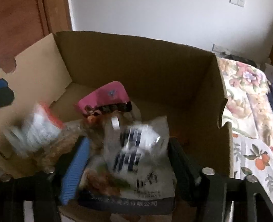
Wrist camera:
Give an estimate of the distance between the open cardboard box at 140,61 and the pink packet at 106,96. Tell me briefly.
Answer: Approximately 8.5 cm.
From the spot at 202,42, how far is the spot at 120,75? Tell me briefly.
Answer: Close to 164.6 cm.
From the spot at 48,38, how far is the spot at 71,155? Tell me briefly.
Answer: Looks like 26.7 cm.
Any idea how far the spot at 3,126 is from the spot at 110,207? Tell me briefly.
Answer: About 22.4 cm apart.
